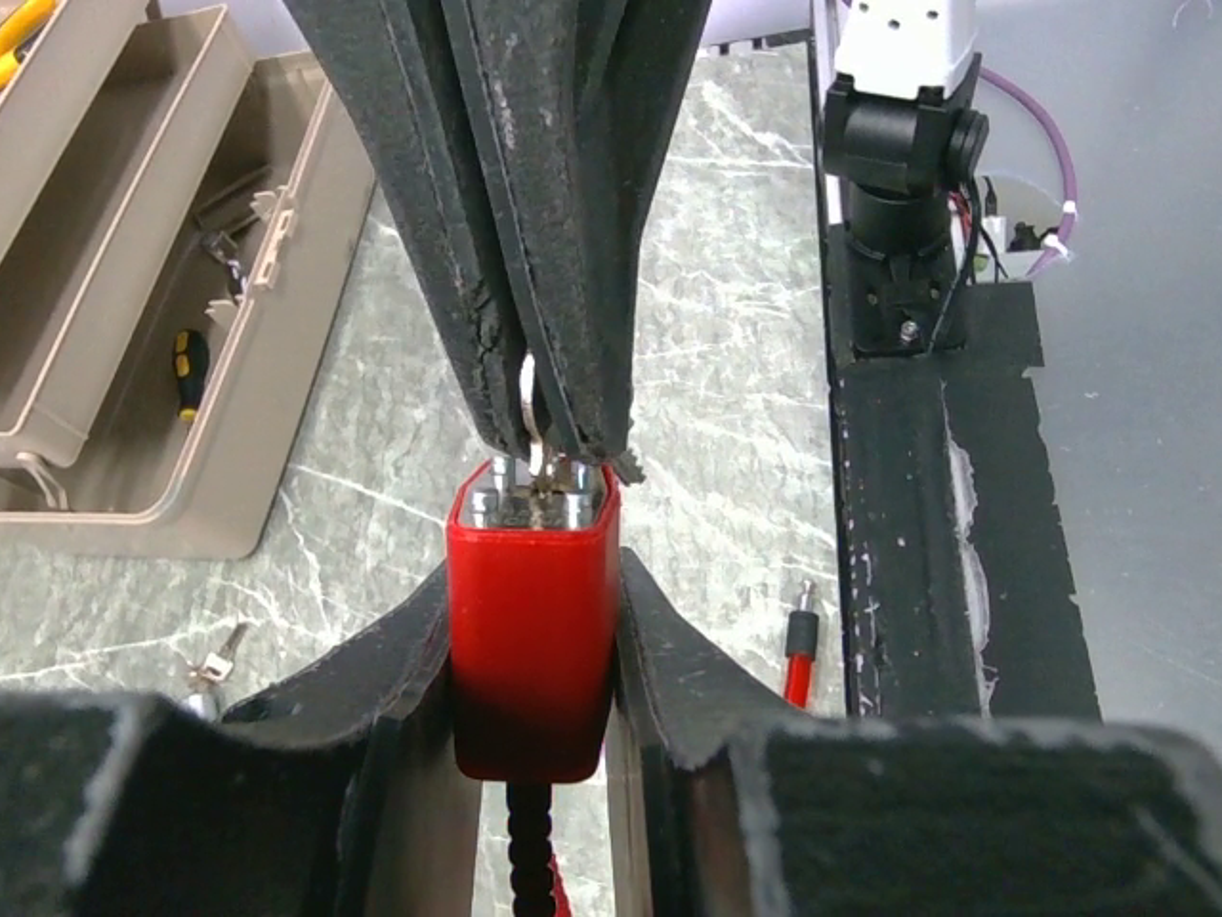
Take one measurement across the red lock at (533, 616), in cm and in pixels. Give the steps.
Actual size ~ 3.1 cm
Edge pixels: (533, 514), (533, 782)
Size in pixels = 782 - 514 = 268 px
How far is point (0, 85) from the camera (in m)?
0.583
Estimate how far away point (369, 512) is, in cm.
58.8
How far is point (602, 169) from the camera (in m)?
0.085
